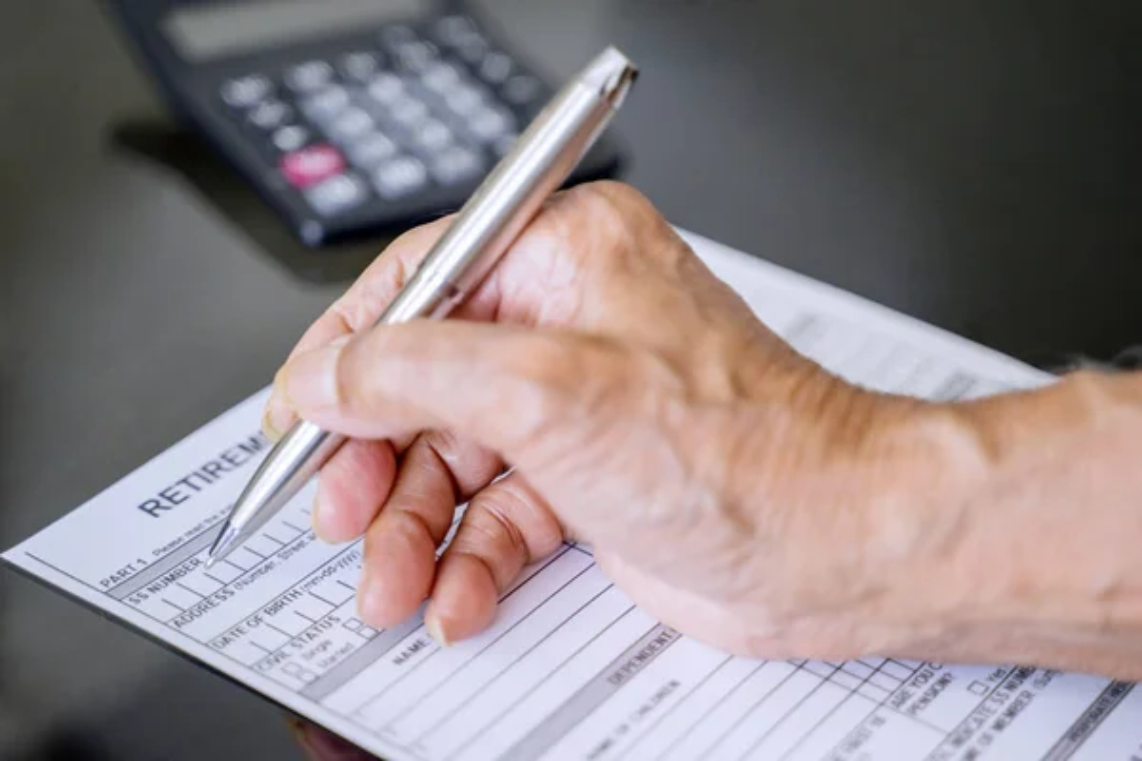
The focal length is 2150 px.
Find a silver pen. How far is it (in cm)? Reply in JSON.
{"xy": [453, 265], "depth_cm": 41.3}
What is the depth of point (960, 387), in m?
0.492
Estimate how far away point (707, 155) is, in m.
0.587
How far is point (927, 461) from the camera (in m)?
0.398
